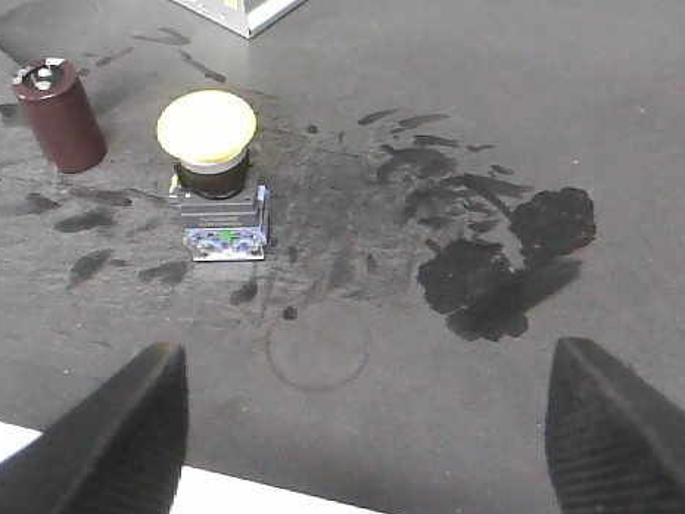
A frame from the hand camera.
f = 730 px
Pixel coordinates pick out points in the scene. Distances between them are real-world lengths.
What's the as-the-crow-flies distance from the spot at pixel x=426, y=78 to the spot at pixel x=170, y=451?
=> As the crow flies, the spot at pixel x=426, y=78 to the spot at pixel x=170, y=451 is 34.6 cm.
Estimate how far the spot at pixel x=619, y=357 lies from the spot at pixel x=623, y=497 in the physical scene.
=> The distance of the spot at pixel x=623, y=497 from the spot at pixel x=619, y=357 is about 23.1 cm.
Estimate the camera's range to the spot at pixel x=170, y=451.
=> From the viewpoint of this photo, the spot at pixel x=170, y=451 is 10.9 cm away.
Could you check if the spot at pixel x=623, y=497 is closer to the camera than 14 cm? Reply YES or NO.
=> YES
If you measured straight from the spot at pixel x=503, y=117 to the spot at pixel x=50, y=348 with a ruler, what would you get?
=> The real-world distance between the spot at pixel x=503, y=117 and the spot at pixel x=50, y=348 is approximately 25.4 cm.
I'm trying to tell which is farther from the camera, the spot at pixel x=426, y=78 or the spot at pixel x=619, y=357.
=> When the spot at pixel x=426, y=78 and the spot at pixel x=619, y=357 are compared by camera distance, the farther is the spot at pixel x=426, y=78.
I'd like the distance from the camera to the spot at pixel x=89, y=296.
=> In this image, the depth of the spot at pixel x=89, y=296 is roughly 33.2 cm.
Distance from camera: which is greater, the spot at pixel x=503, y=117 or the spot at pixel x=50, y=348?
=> Out of the spot at pixel x=503, y=117 and the spot at pixel x=50, y=348, the one further from the camera is the spot at pixel x=503, y=117.
